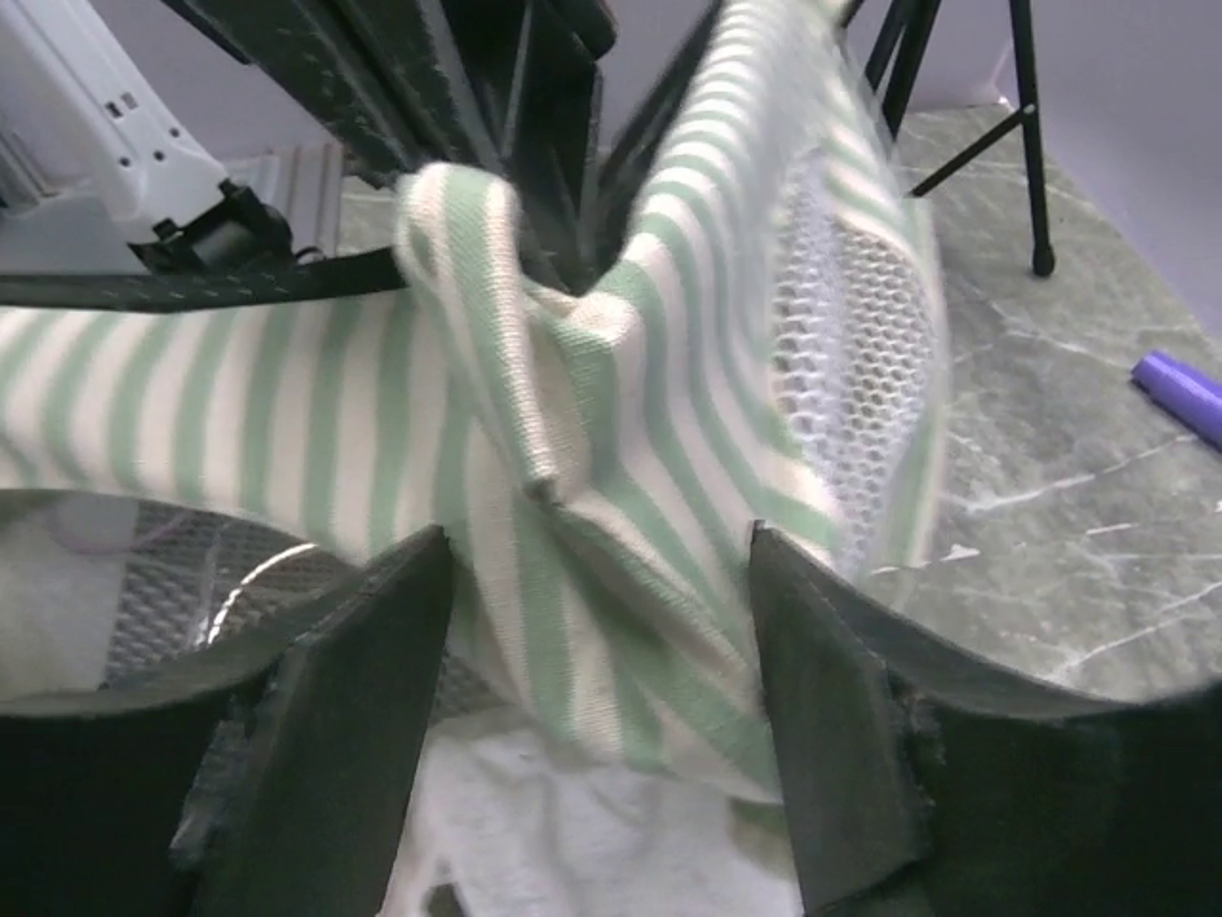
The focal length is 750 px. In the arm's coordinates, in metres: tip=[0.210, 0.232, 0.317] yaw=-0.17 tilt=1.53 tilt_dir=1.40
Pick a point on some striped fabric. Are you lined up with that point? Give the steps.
Striped fabric: pixel (596, 444)
Where the gripper would land if lowered vertically: (598, 547)
Error right in the image ≈ 0.000 m
Error up in the image ≈ -0.002 m
Image right, in the arm's axes = (cos(yaw), sin(yaw)) = (cos(-0.17), sin(-0.17)) = (0.986, -0.169)
Image up, in the arm's axes = (-sin(yaw), cos(yaw)) = (0.169, 0.986)
Move = error right × image right + error up × image up = 0.000 × (0.986, -0.169) + (-0.002) × (0.169, 0.986) = (0.000, -0.002) m
Target = tip + move = (0.210, 0.232) + (0.000, -0.002) = (0.210, 0.230) m
Distance to move = √(0.000² + (-0.002)²) = 0.002 m
Lined up (within 0.02 m)? 0.002 < 0.02, so yes
